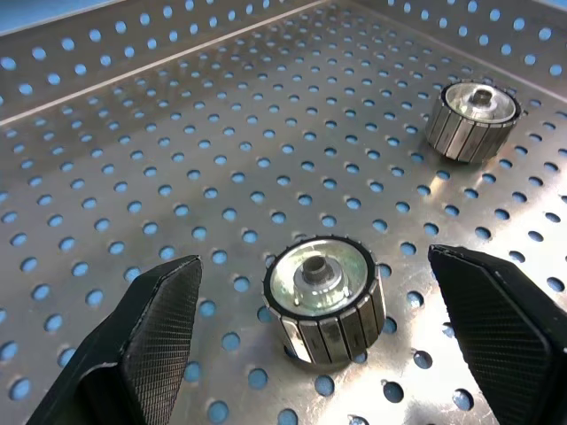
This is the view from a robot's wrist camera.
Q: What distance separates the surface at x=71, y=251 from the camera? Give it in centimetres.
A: 15.4 cm
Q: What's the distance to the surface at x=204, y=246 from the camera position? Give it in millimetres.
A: 155 mm
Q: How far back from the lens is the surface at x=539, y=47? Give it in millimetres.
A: 206 mm
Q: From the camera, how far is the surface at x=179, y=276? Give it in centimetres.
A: 9.0 cm
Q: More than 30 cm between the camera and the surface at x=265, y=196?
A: no
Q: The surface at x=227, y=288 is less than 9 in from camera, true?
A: yes
